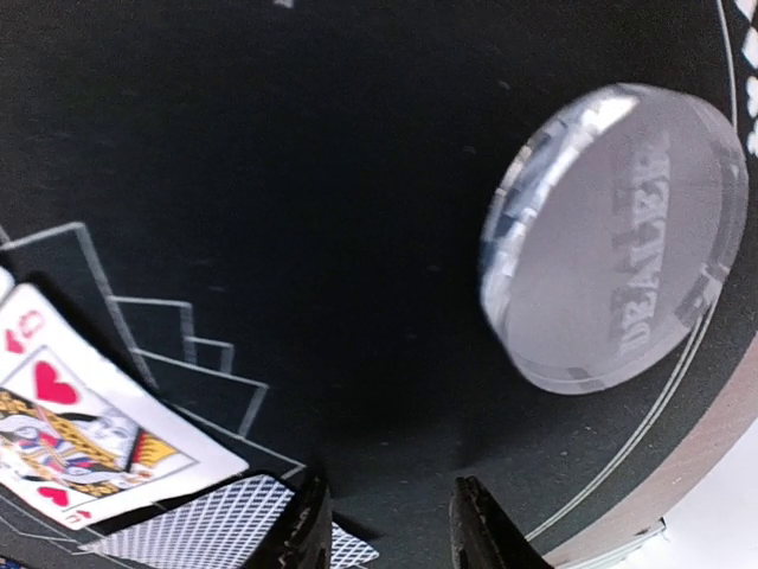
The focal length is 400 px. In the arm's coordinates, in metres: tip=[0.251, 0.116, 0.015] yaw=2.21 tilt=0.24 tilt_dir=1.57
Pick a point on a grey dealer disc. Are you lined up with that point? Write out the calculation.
Grey dealer disc: at (614, 228)
Going straight down, the gripper lands at: (387, 485)
Error right in the picture ≈ 0.036 m
Error up in the picture ≈ 0.072 m
Picture right, in the arm's axes = (cos(yaw), sin(yaw)) = (cos(2.21), sin(2.21)) = (-0.597, 0.803)
Picture up, in the arm's axes = (-sin(yaw), cos(yaw)) = (-0.803, -0.597)
Move = error right × picture right + error up × picture up = 0.036 × (-0.597, 0.803) + 0.072 × (-0.803, -0.597) = (-0.079, -0.014) m
New position = tip + move = (0.251, 0.116) + (-0.079, -0.014) = (0.172, 0.102) m
Distance to move = √((-0.079)² + (-0.014)²) = 0.080 m
Lined up (within 0.02 m)? 0.080 ≥ 0.02, so no
